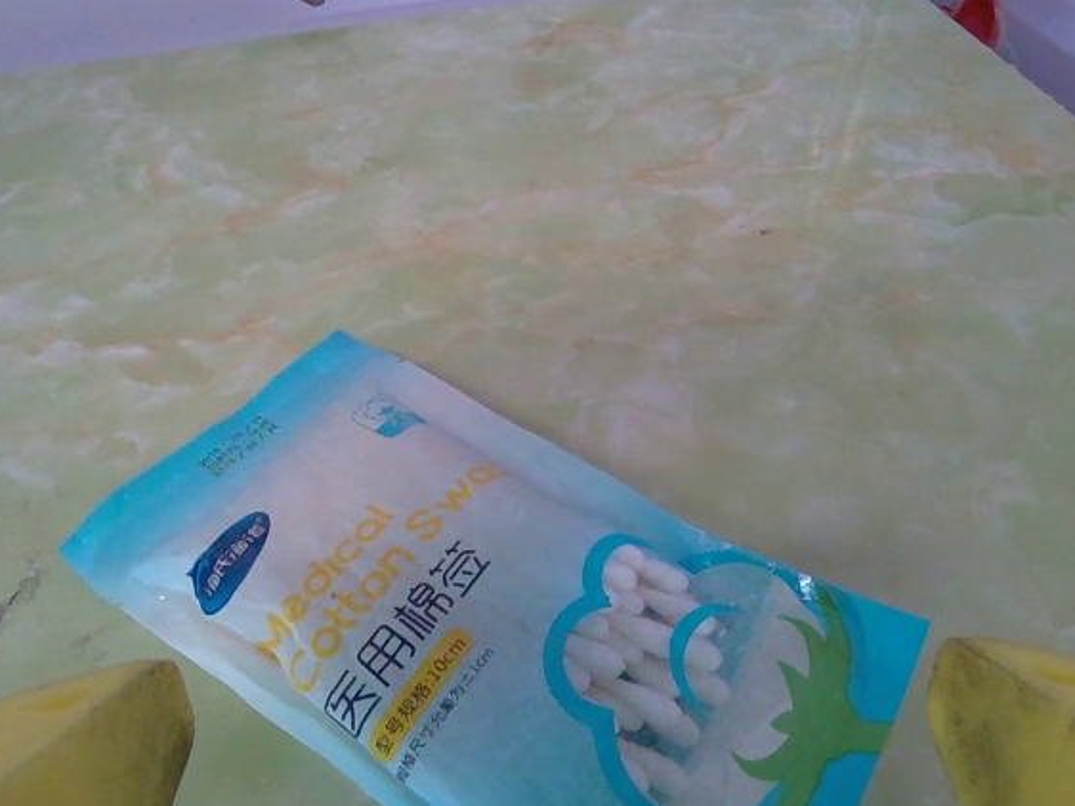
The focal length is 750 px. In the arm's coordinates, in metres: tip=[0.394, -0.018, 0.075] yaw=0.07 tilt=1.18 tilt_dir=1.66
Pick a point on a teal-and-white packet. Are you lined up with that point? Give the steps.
Teal-and-white packet: pixel (499, 642)
Going straight down, the gripper lands at: (568, 786)
Gap right in the picture ~ -0.012 m
Gap up in the picture ~ 0.026 m
Picture right, in the arm's axes = (cos(yaw), sin(yaw)) = (cos(0.07), sin(0.07)) = (0.998, 0.070)
Picture up, in the arm's axes = (-sin(yaw), cos(yaw)) = (-0.070, 0.998)
Move = gap right * picture right + gap up * picture up = -0.012 * (0.998, 0.070) + 0.026 * (-0.070, 0.998) = (-0.014, 0.025) m
New position = tip + move = (0.394, -0.018) + (-0.014, 0.025) = (0.380, 0.007) m
Length of the move = sqrt((-0.014)**2 + 0.025**2) = 0.029 m
Lined up (within 0.02 m)? 0.029 >= 0.02, so no
